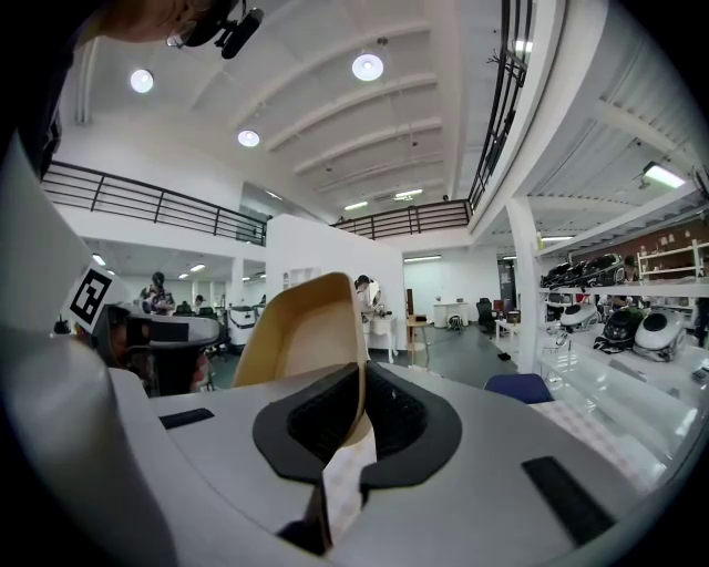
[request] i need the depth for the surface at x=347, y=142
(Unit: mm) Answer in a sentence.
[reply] Measured from the camera, the surface at x=347, y=142 is 4865 mm away.
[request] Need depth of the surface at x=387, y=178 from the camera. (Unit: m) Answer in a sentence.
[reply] The depth of the surface at x=387, y=178 is 6.620 m.
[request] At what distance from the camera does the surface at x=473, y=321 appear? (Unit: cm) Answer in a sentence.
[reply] The surface at x=473, y=321 sits 463.7 cm from the camera.
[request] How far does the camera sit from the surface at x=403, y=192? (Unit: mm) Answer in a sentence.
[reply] From where the picture was taken, the surface at x=403, y=192 is about 6932 mm away.
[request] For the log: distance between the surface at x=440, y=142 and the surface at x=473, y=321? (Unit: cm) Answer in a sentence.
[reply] As the crow flies, the surface at x=440, y=142 to the surface at x=473, y=321 is 620.8 cm.
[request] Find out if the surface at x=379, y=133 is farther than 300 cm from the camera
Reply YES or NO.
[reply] YES
